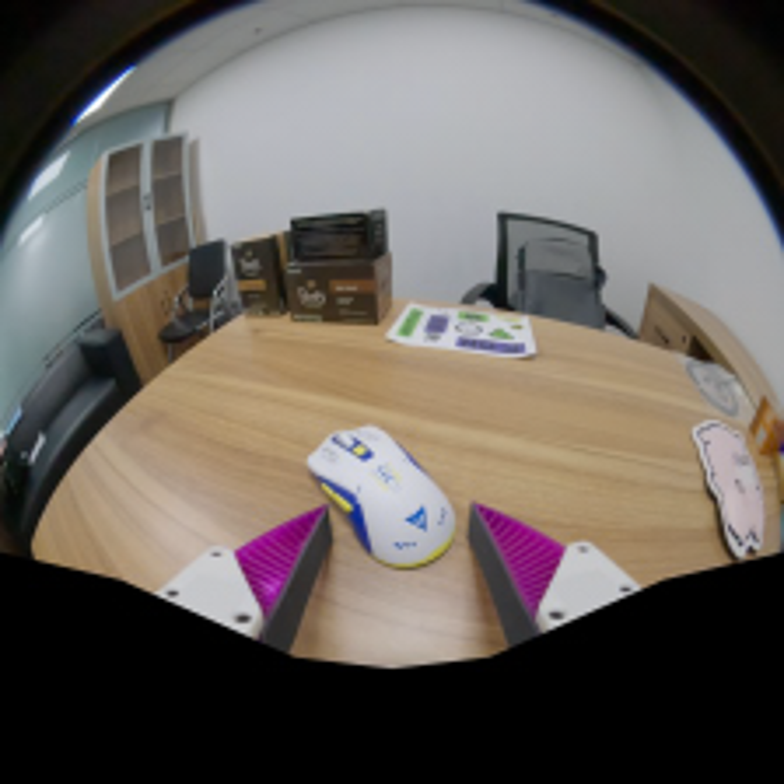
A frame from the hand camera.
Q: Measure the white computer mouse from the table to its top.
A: Its top is 37 millimeters up.
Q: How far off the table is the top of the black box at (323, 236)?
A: Its top is 157 millimeters up.
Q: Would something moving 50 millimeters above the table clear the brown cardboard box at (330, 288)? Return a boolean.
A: false
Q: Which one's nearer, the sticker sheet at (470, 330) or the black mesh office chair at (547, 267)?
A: Going with the sticker sheet.
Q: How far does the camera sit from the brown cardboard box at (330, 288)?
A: Somewhere near 422 millimeters.
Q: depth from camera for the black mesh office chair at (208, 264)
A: It's about 1621 millimeters away.
